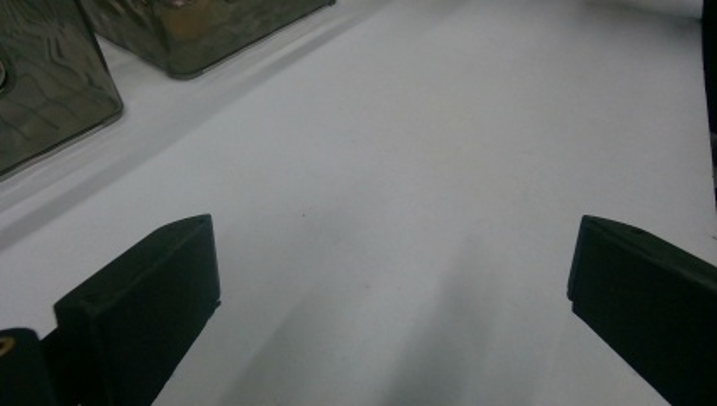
Tell me how far into the scene point <670, 102> sits, measured from the camera. Answer in inches. A rough figure will do.
Answer: 10 inches
What is the distance between the camera and point <131, 224>? Answer in inches. A rough figure will do.
Answer: 5 inches
whats closer to the camera point <695, 32> or point <545, 254>
Answer: point <545, 254>
